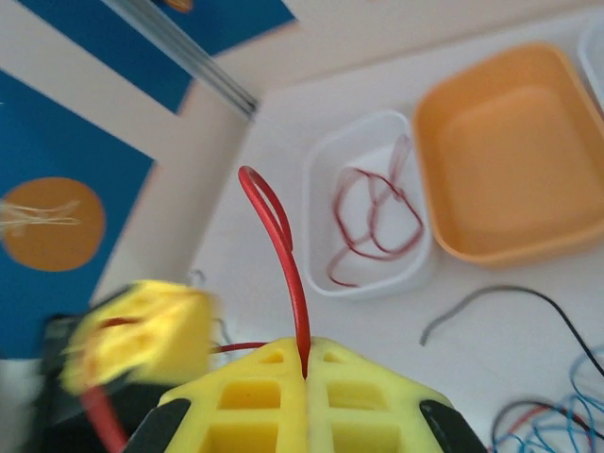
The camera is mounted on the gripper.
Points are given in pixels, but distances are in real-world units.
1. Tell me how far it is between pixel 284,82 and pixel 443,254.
About 53.8 cm
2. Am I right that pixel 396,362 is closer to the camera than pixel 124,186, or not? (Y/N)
Y
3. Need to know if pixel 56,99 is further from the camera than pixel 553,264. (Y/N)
Y
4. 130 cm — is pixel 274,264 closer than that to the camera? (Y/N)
Y
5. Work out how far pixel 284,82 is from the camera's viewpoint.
About 79.6 cm
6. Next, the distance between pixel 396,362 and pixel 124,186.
About 57.7 cm
